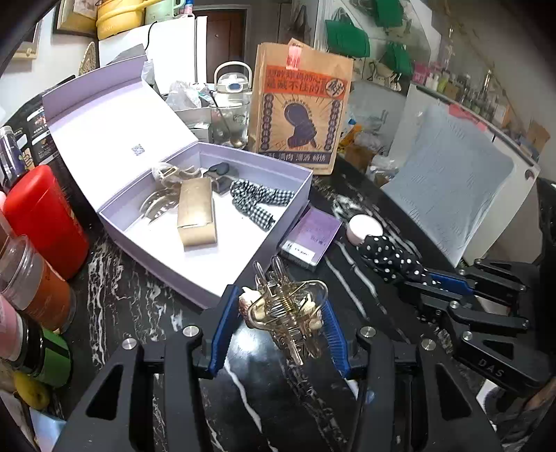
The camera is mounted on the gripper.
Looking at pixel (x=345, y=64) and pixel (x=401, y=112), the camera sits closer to pixel (x=345, y=64).
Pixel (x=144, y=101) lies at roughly 28.2 cm from the camera.
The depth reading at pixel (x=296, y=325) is 9.0 cm.
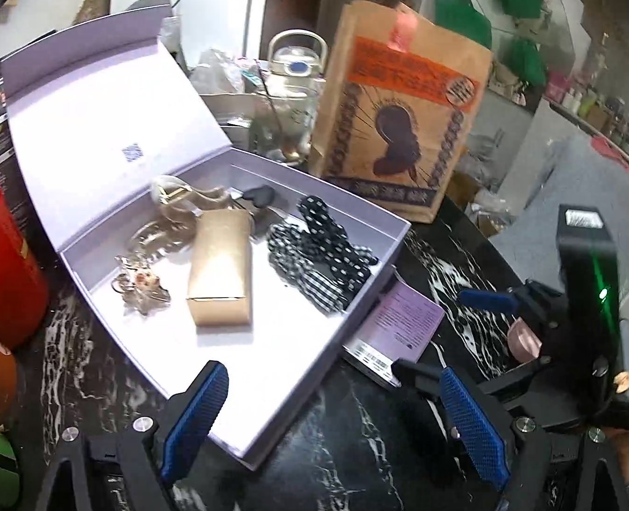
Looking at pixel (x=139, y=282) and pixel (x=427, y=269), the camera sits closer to pixel (x=139, y=282).
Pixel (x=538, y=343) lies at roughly 19.2 cm from the camera.
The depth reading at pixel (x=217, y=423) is 15.9 cm.
